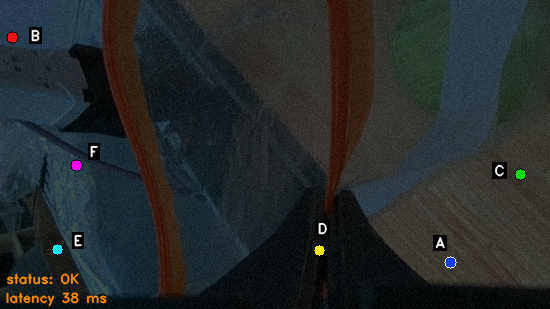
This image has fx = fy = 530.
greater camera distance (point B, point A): point B
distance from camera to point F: 35.7 inches
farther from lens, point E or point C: point E
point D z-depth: 4.0 inches
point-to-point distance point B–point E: 33.7 inches
